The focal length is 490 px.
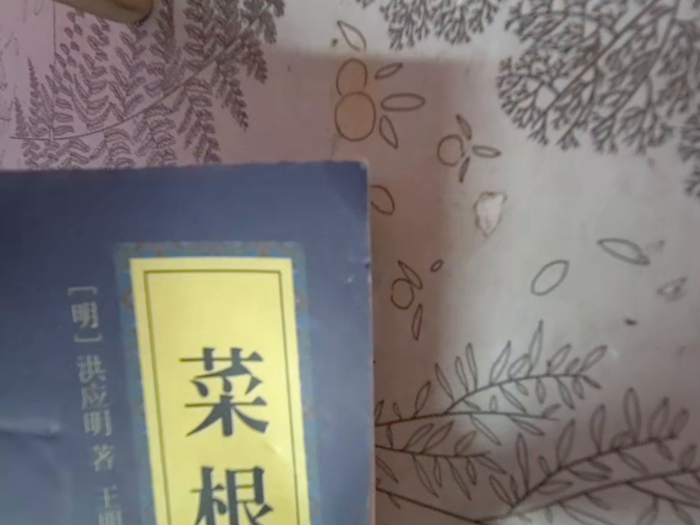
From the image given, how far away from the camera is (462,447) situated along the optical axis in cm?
9.7

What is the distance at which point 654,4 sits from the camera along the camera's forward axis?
0.077m

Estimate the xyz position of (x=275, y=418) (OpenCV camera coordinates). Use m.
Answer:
(-0.013, 0.026, 0.085)

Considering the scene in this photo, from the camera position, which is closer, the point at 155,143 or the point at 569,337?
the point at 569,337

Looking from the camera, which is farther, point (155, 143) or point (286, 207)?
point (155, 143)

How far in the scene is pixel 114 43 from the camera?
0.168 m

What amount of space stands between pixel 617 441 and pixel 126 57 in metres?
0.169

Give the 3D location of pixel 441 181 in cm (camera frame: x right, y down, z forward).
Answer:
(1.8, -1.4, 9.9)

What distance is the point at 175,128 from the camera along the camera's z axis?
150 mm

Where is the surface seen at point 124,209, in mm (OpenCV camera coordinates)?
(-37, -8, 82)

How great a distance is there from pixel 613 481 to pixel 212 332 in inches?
2.90

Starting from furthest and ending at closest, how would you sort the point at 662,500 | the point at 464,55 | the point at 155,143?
the point at 155,143 > the point at 464,55 > the point at 662,500

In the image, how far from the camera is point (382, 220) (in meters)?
0.107

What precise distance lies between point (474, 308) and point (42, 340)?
0.077 meters

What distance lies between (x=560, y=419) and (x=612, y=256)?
0.093ft

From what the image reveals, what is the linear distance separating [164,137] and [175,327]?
8.8 cm

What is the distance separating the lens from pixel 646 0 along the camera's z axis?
0.078m

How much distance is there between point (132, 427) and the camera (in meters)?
0.083

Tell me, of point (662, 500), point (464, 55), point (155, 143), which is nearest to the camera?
point (662, 500)

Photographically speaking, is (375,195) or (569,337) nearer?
(569,337)

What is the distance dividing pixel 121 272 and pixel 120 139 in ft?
0.335

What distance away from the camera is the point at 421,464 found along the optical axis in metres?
0.102

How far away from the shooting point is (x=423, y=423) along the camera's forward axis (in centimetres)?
10.2
